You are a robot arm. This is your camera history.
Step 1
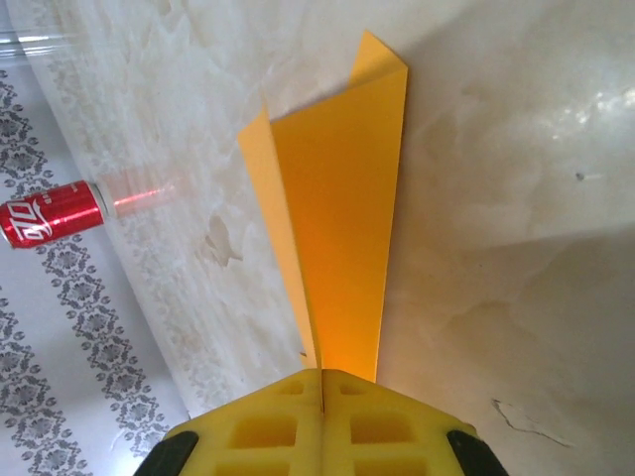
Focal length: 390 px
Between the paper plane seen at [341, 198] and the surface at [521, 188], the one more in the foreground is the surface at [521, 188].
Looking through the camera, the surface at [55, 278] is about 0.646 metres away.
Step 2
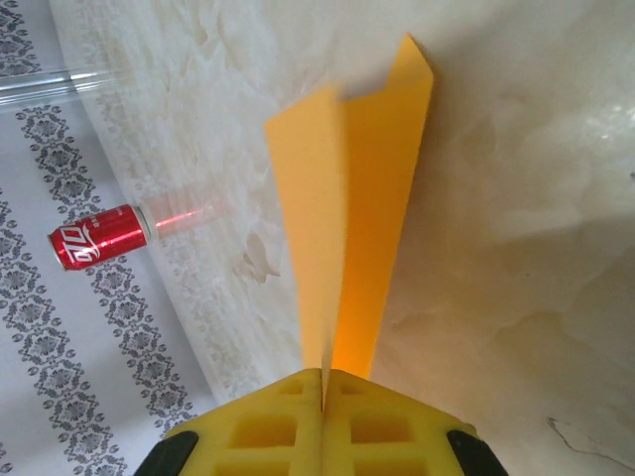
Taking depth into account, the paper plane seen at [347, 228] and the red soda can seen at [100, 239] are 0.503 metres apart.
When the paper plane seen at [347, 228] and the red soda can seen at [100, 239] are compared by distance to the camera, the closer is the paper plane.
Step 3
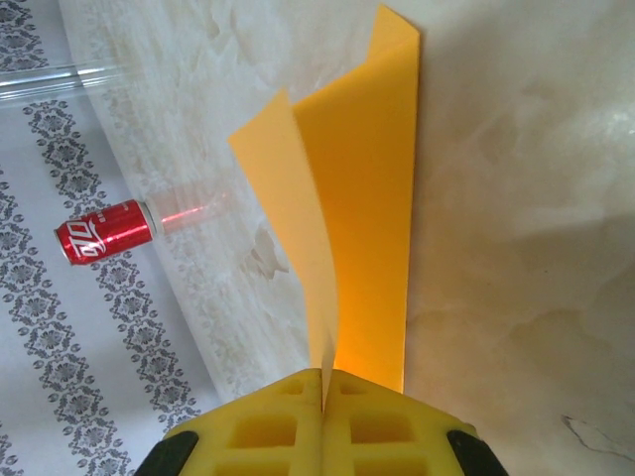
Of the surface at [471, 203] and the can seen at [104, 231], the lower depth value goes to the surface at [471, 203].
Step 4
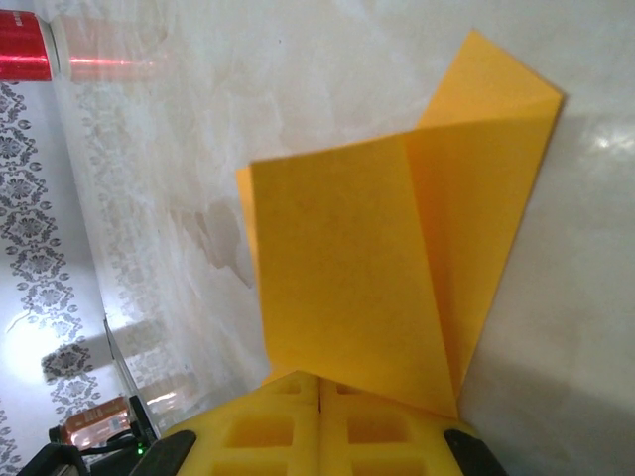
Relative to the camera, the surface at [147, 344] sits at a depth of 0.338 metres.
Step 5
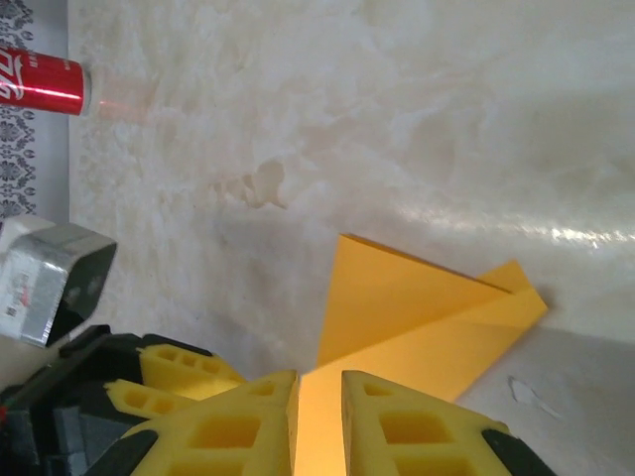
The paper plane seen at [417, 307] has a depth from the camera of 0.150 metres.
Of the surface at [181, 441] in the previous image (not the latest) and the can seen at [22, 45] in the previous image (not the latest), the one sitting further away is the can seen at [22, 45] in the previous image (not the latest).
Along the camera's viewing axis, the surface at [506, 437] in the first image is 0.096 metres out.
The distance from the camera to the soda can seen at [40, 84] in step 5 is 0.445 metres.
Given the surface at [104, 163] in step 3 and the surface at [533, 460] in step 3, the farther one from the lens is the surface at [104, 163] in step 3.
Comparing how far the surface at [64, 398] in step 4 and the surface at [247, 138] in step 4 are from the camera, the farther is the surface at [64, 398] in step 4.
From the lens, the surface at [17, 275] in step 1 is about 0.621 metres away.
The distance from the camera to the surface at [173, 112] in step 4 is 0.151 metres.
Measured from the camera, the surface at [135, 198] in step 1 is 0.347 metres away.
